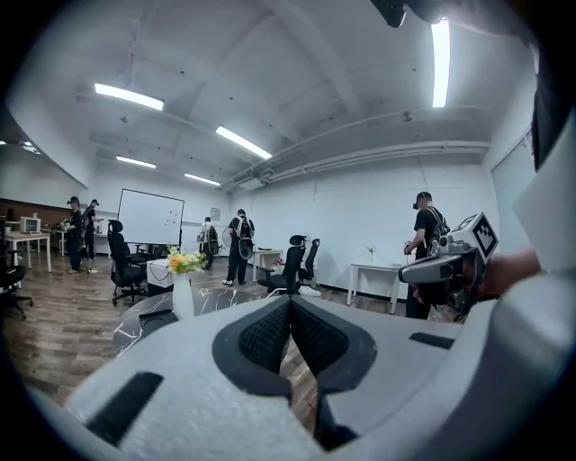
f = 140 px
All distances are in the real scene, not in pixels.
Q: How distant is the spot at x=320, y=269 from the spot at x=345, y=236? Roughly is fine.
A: 98 centimeters
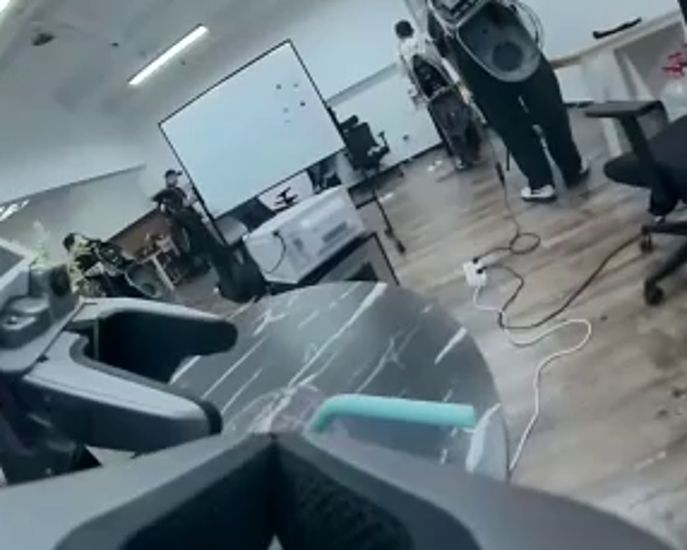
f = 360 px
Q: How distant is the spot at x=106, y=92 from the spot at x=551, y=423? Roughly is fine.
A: 588 centimeters
